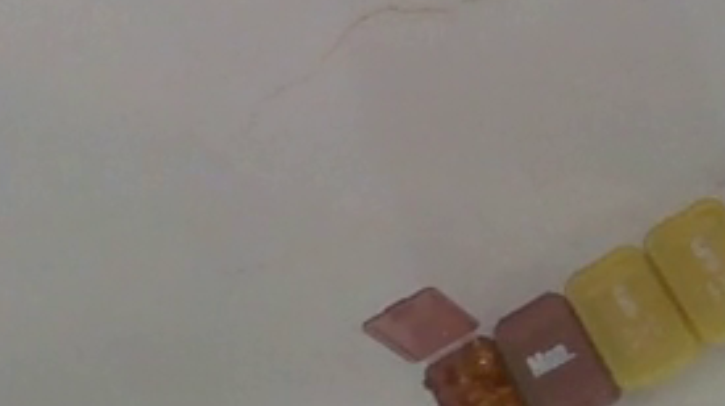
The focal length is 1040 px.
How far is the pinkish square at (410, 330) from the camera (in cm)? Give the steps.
Physical size: about 2.7 cm
Endpoints: (385, 345), (456, 305)
Size in the image = sqrt((456 - 385)^2 + (345 - 305)^2) = 81 px
Distance from the camera = focal length * physical size / size in the image = 1040 * 2.7 / 81 = 34.7 cm
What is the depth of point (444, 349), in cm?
35.4
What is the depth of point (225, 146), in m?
0.45
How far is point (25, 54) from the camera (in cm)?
52.4
